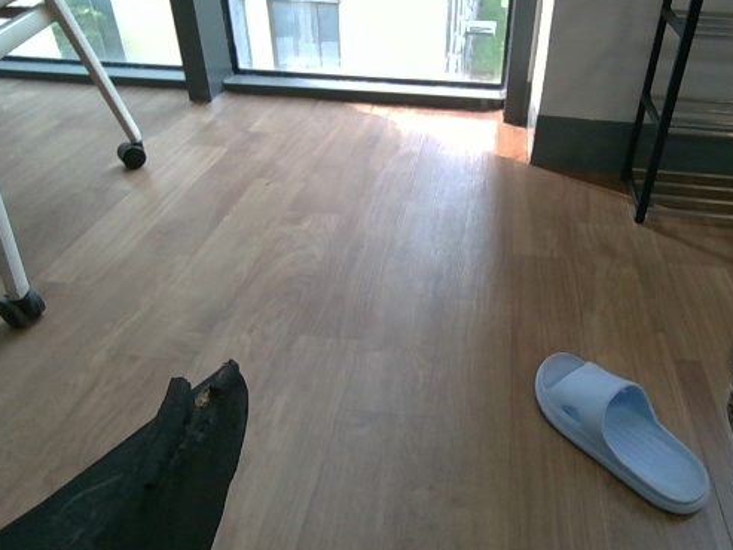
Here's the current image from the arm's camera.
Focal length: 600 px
Q: After a vertical flip of this frame, where would the black caster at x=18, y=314 appear: right or left?
A: Left.
Q: Turning the picture 90 degrees clockwise into portrait, which half would hold the black caster, the top or bottom?
A: Top.
Q: With pixel rows counted downward from the top edge, which has the smaller row number, the slipper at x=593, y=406 or the black caster?
A: The black caster.
Q: If the items were numbered upward starting from the bottom of the picture, which of the black caster or the slipper gets the smaller number?
A: The slipper.
Q: Suppose two copies of the slipper slid sideways at the same speed in opposite directions. Which way, left or right, is the one that exits the photo first going?
A: Right.
